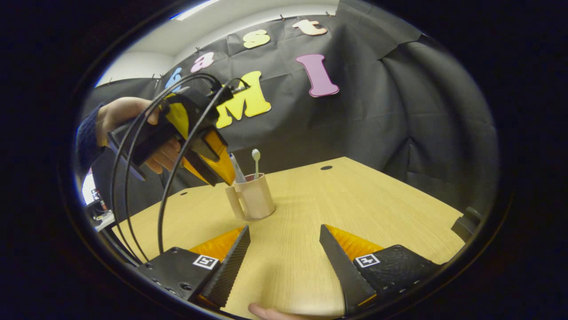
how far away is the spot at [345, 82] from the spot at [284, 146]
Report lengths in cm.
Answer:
Approximately 51.1 centimeters.
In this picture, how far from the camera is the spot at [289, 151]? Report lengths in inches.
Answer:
Approximately 28.9 inches.
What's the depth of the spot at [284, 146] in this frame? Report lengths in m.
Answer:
It's 0.728 meters away.
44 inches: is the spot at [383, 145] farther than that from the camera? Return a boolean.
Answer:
false
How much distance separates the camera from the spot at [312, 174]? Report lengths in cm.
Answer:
Close to 56.6 centimeters.
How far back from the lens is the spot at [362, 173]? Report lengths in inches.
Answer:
16.5 inches from the camera.
